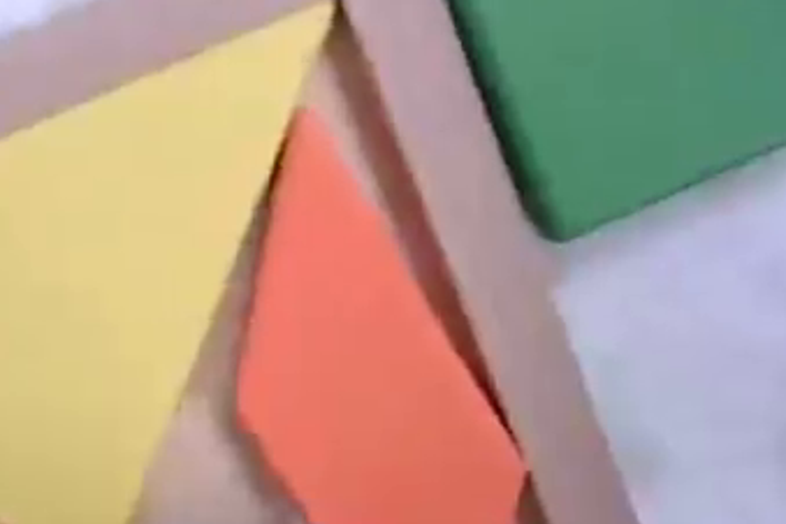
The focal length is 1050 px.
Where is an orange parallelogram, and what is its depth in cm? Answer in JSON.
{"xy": [369, 418], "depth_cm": 11.9}
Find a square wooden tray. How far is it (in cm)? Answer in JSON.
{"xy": [566, 444], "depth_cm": 12.0}
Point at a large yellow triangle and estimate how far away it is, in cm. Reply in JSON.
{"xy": [8, 302], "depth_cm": 11.3}
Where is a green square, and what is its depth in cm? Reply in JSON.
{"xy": [636, 28], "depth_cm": 10.9}
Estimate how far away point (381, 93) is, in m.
0.111
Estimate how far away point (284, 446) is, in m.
0.119
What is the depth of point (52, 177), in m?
0.110
